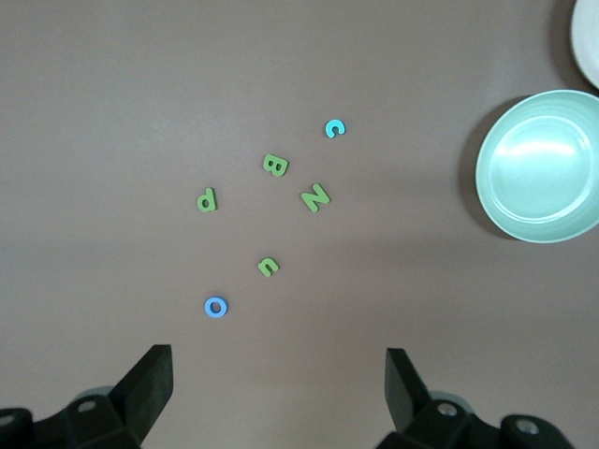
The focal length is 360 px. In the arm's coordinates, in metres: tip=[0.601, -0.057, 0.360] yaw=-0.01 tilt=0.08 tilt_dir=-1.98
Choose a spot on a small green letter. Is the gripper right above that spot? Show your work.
Small green letter: pixel (275, 164)
Going straight down, the gripper lands at: (303, 231)
Gap right in the image ≈ -0.035 m
Gap up in the image ≈ 0.096 m
Image right, in the arm's axes = (cos(yaw), sin(yaw)) = (cos(-0.01), sin(-0.01)) = (1.000, -0.010)
Image up, in the arm's axes = (-sin(yaw), cos(yaw)) = (0.010, 1.000)
Move = gap right × image right + gap up × image up = -0.035 × (1.000, -0.010) + 0.096 × (0.010, 1.000) = (-0.034, 0.096) m
Target = tip + move = (0.601, -0.057) + (-0.034, 0.096) = (0.567, 0.039) m
Length of the move = √((-0.034)² + 0.096²) = 0.102 m
Lined up (within 0.02 m)? 0.102 ≥ 0.02, so no
